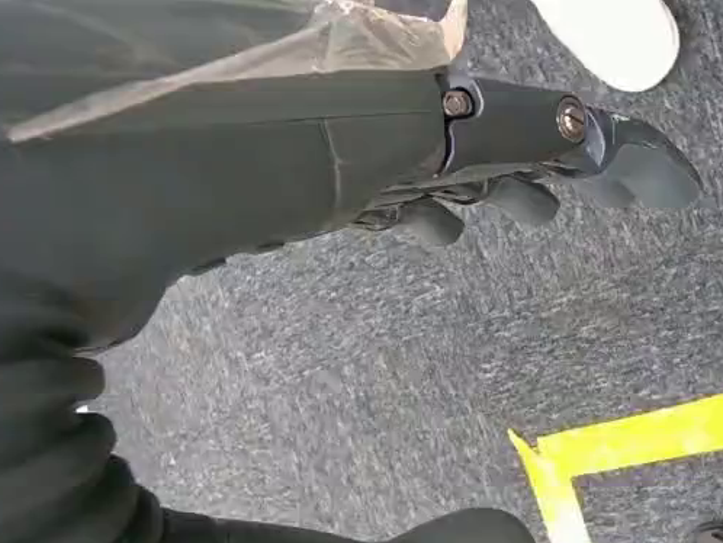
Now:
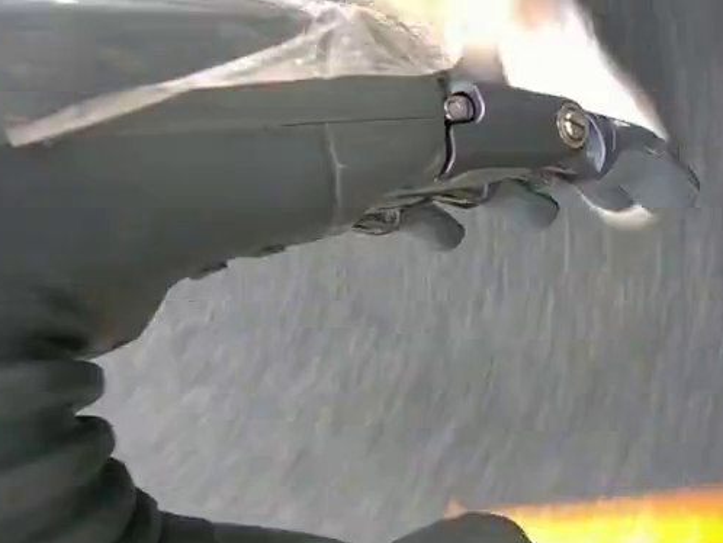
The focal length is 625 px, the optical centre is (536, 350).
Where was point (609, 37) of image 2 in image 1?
out of view
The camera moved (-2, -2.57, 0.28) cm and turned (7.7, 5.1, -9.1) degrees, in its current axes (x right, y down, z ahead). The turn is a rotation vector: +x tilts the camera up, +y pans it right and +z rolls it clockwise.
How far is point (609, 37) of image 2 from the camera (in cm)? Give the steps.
In image 1: out of view, so can't triangulate
Estimated depth ≈ 70.0 cm
